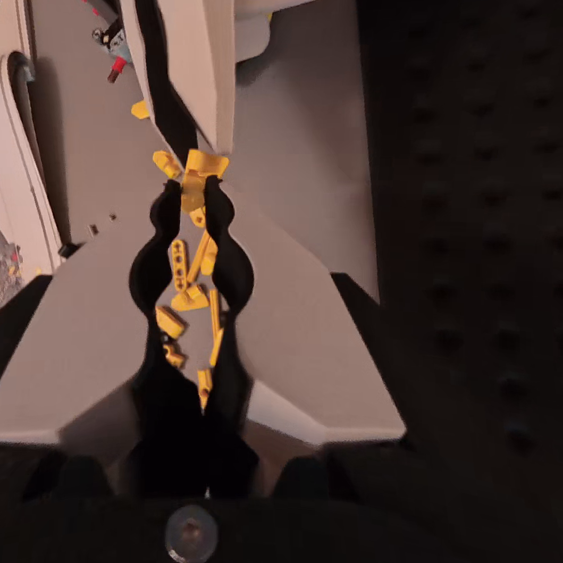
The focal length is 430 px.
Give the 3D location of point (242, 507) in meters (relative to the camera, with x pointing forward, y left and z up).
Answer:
(0.056, 0.006, -0.027)

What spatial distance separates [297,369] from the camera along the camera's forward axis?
78 millimetres

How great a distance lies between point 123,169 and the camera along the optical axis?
10.20 inches

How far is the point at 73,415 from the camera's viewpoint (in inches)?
2.50

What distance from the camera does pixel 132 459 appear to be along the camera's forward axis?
9.85 inches

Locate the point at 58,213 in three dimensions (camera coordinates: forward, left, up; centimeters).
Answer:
(26.5, 15.4, 4.7)

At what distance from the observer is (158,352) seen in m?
0.077

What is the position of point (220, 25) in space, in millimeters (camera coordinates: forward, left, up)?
(111, 17, 72)

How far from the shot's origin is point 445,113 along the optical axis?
0.717 ft

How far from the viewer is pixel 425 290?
8.72 inches

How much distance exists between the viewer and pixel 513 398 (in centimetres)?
21.8

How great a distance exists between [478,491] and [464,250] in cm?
16.7

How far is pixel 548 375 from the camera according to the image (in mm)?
217
